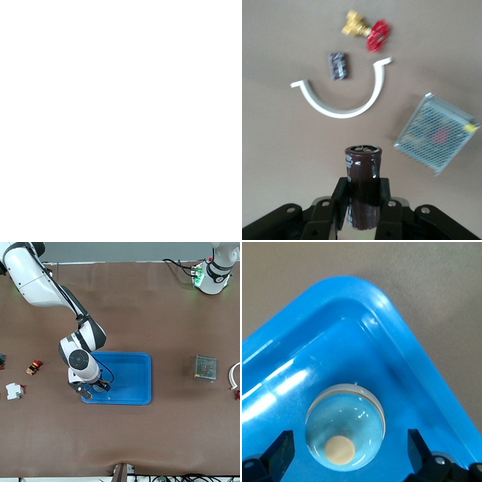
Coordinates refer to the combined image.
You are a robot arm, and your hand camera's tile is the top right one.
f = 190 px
Of the dark brown cylindrical capacitor at x=363, y=175 and the small dark chip at x=338, y=66, the one sitting further away is the small dark chip.
The real-world width of the small dark chip at x=338, y=66 is close to 30 mm.
In the real world, the longest dimension of the small dark chip at x=338, y=66 is about 48 mm.
Between the red-handled brass valve at x=376, y=36 and the dark brown cylindrical capacitor at x=363, y=175, the distance is 231 mm.
